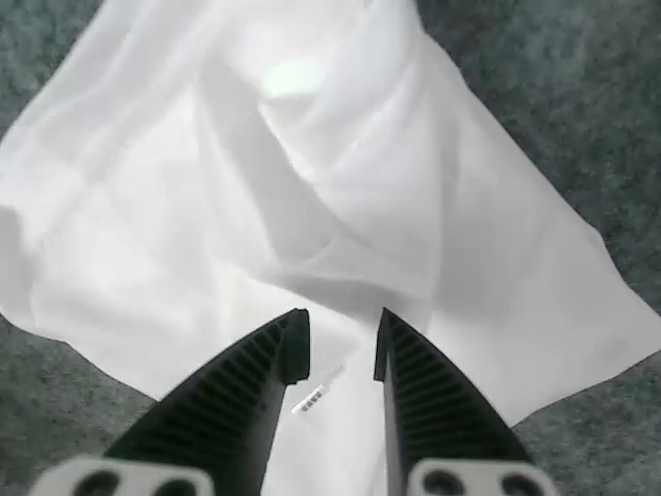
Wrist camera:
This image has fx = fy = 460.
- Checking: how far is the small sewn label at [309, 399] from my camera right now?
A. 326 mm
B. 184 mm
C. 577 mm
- B. 184 mm
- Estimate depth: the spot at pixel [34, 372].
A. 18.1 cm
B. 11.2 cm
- A. 18.1 cm
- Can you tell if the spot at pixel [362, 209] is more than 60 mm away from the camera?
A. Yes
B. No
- A. Yes
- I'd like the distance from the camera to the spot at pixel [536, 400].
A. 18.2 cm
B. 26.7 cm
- A. 18.2 cm
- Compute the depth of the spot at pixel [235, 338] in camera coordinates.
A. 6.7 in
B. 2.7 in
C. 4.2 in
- A. 6.7 in
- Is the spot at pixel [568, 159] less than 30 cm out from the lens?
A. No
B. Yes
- B. Yes
